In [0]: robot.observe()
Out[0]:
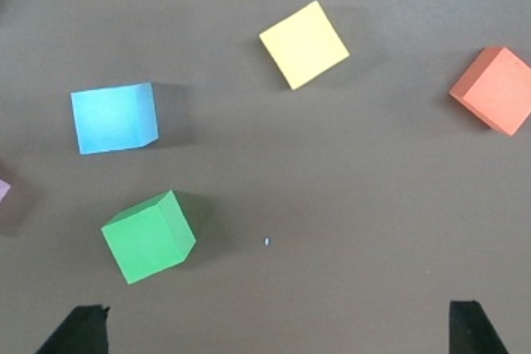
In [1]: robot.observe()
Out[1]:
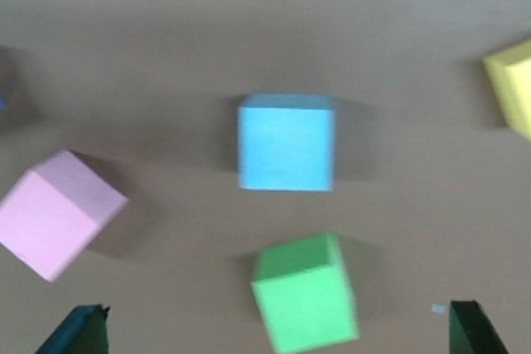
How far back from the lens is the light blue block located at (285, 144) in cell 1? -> Approximately 15.8 in
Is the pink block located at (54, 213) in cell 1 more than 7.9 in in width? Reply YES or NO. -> NO
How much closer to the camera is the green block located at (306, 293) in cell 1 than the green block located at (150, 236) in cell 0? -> 5.0 in
